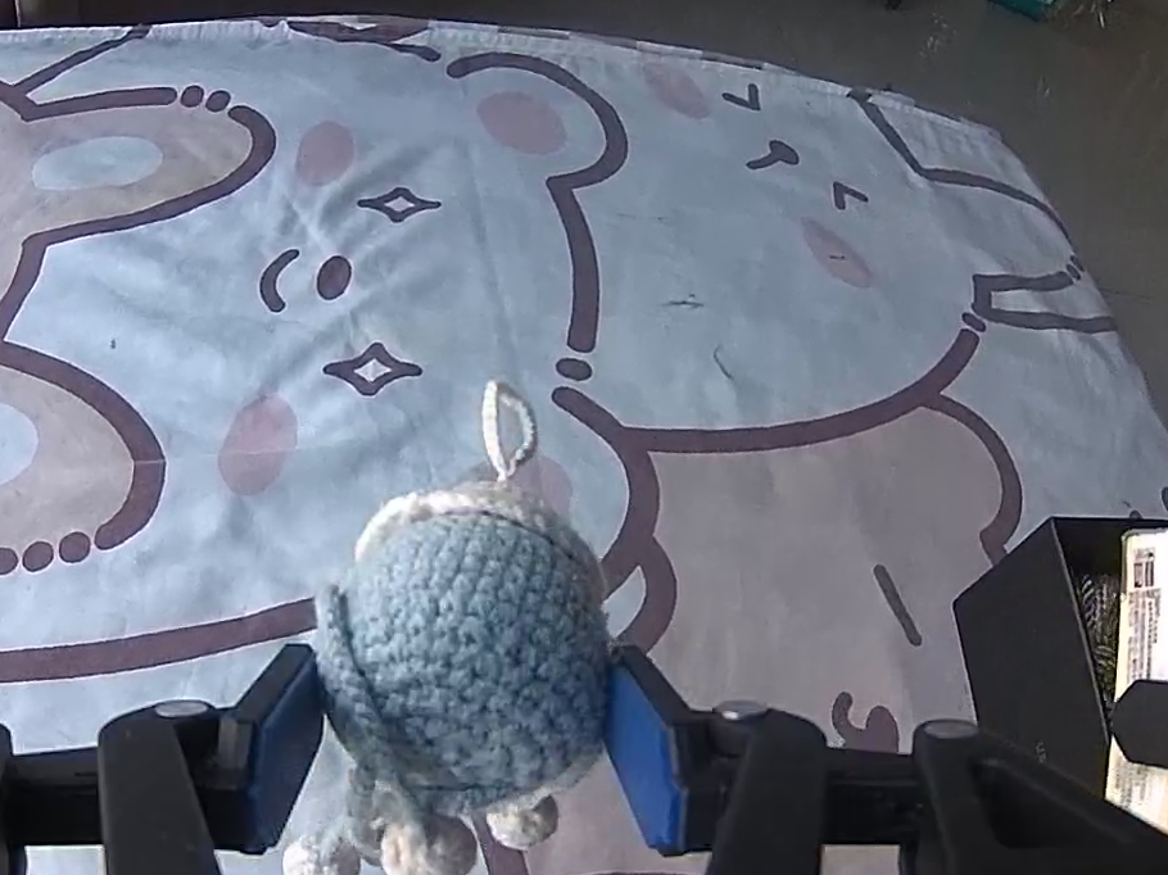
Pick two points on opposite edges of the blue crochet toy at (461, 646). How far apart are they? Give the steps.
Physical span ≈ 4.3 cm
Opposite edges: (317, 628), (606, 666)
Span in pixels = √((606 - 317)² + (666 - 628)²) = 291 px
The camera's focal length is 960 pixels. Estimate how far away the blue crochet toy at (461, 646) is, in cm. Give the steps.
Depth = focal length × physical span / span in pixels = 960 × 4.3 / 291 = 14.2 cm
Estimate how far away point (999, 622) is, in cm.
31.6
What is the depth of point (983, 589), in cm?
32.8
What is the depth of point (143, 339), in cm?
37.6
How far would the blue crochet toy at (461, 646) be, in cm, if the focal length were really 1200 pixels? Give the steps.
Depth = focal length × physical span / span in pixels = 1200 × 4.3 / 291 = 17.7 cm
